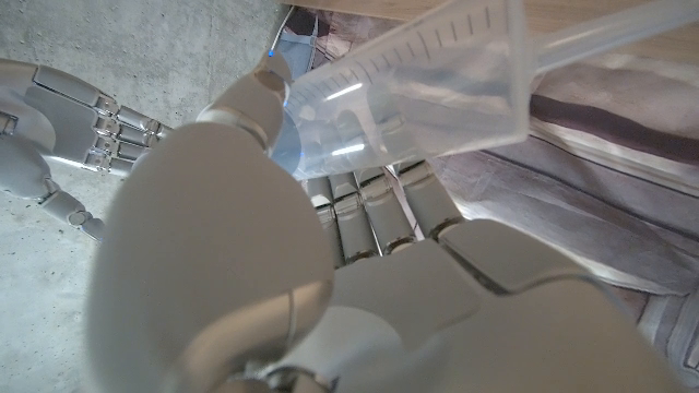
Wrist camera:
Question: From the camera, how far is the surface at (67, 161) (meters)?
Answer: 0.269 meters

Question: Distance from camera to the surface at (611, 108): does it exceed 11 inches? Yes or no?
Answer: yes

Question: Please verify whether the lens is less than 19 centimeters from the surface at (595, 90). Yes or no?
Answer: no

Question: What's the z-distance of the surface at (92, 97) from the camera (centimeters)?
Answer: 27.5 centimeters

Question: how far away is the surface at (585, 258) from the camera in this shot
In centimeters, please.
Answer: 39.2 centimeters

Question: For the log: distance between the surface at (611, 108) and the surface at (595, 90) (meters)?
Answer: 0.034 meters

